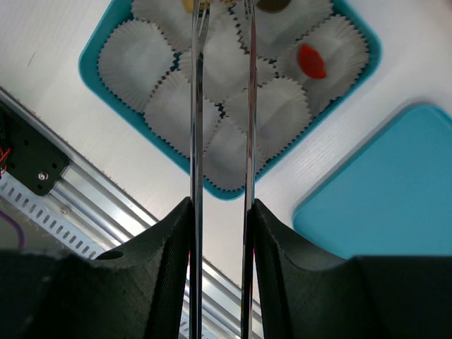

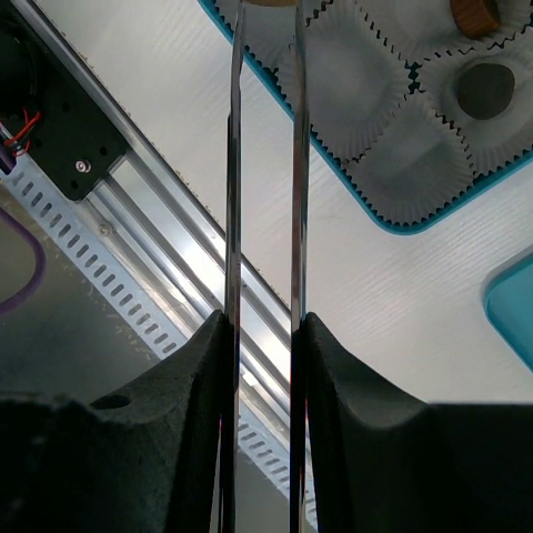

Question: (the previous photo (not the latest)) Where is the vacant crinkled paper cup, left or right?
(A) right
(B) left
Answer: B

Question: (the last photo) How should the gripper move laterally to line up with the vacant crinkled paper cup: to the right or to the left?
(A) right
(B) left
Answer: A

